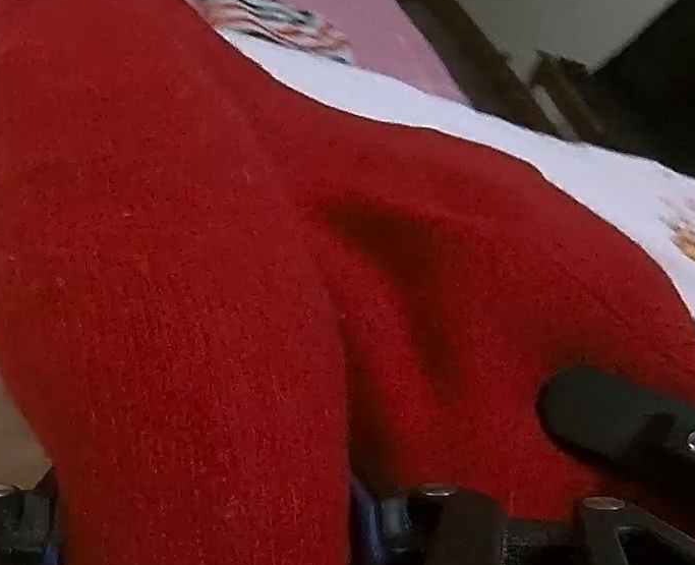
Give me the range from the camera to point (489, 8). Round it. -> 340 centimeters
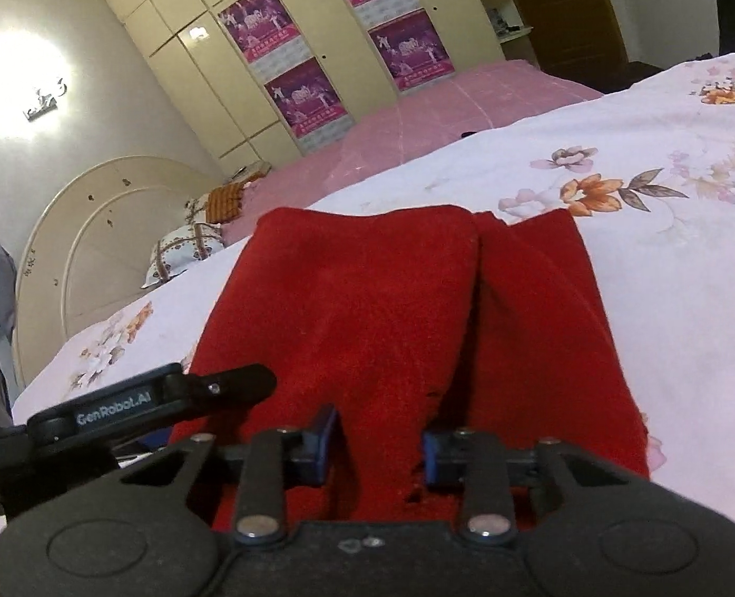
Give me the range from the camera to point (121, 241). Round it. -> 160 centimeters
